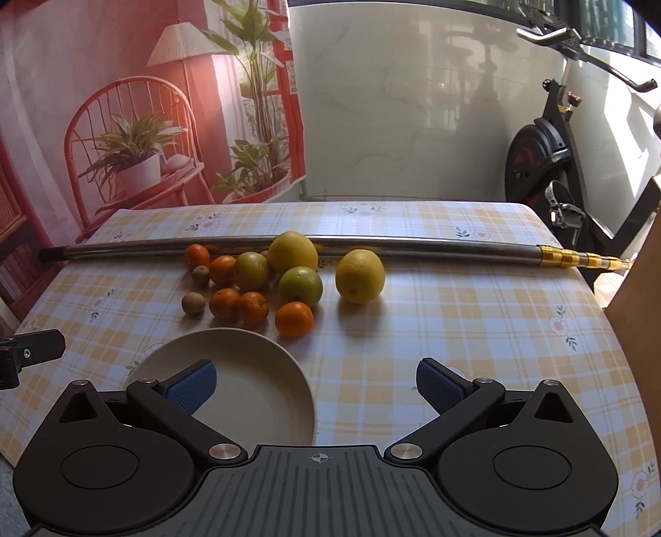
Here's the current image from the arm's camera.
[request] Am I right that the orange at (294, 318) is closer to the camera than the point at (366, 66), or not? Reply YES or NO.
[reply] YES
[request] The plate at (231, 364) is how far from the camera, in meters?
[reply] 0.290m
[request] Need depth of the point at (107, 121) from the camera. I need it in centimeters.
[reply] 56.2cm
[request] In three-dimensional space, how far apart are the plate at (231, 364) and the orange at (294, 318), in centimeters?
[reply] 7.7cm
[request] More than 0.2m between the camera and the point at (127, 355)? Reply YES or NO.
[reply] YES
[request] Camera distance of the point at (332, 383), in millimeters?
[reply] 274mm
